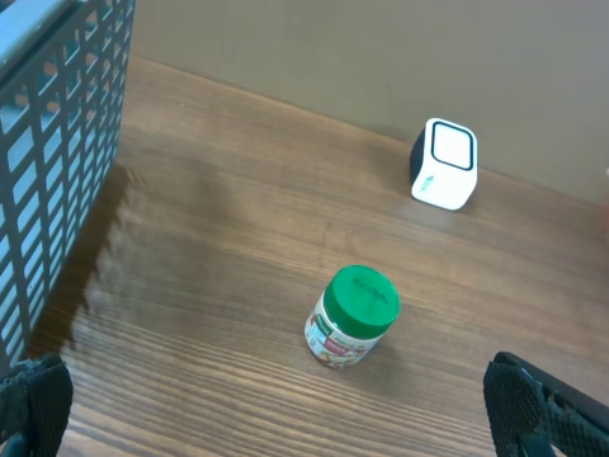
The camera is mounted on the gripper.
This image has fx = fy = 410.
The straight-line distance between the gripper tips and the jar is 26.8 cm.
